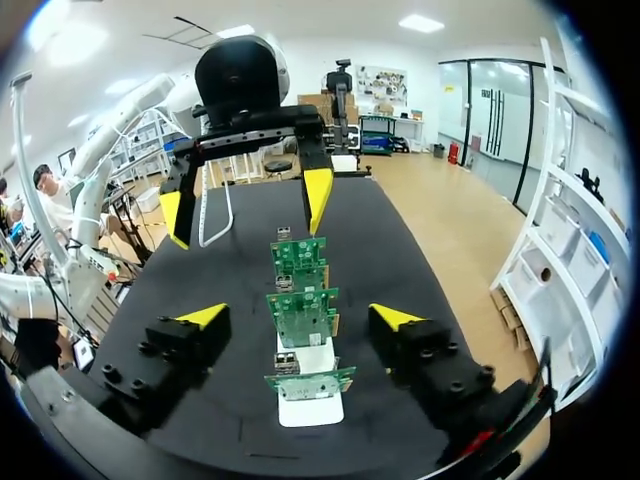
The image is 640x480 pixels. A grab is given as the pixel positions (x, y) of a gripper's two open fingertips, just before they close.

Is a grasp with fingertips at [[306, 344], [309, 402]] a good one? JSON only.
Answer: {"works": true}

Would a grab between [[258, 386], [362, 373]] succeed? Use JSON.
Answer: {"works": true}

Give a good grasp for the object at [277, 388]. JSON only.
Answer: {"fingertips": [[293, 407], [305, 343]]}

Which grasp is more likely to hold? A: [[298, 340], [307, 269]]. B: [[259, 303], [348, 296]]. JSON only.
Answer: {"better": "B", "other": "blocked"}

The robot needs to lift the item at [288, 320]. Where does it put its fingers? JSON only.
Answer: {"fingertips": [[263, 304], [343, 298]]}

